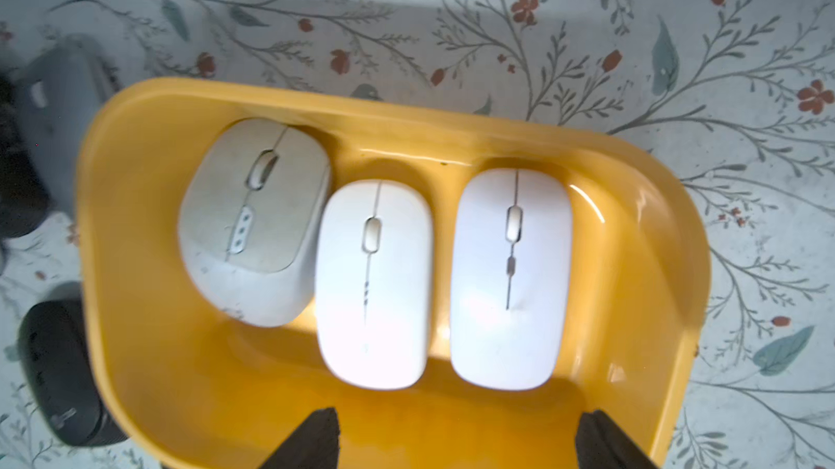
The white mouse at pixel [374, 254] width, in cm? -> 5.6
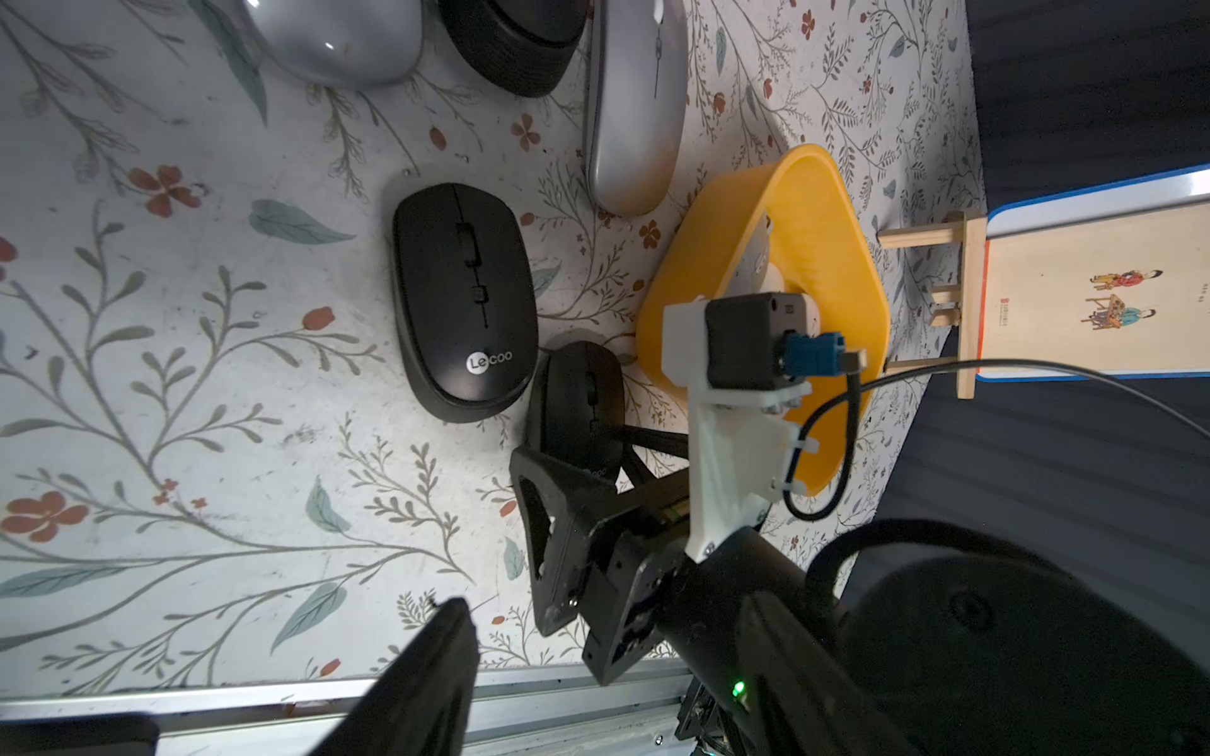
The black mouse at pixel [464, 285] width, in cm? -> 5.6
